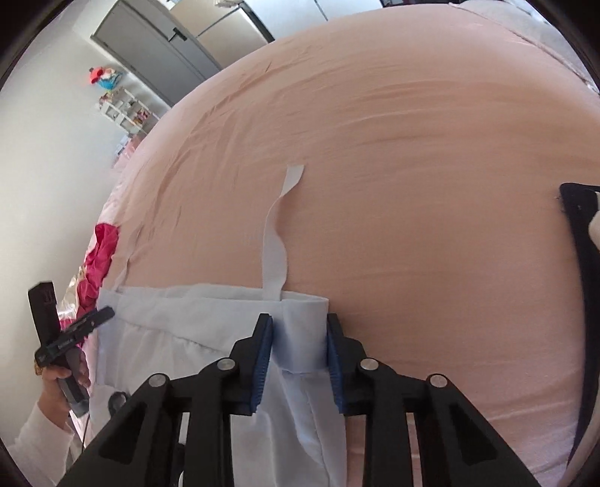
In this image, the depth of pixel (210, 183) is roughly 25 cm.
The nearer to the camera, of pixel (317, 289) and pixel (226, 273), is pixel (317, 289).
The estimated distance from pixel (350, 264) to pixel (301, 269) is 3 cm.
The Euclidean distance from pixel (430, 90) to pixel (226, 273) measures 26 cm.
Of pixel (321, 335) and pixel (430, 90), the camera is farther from pixel (430, 90).
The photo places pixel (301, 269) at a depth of 15 cm.
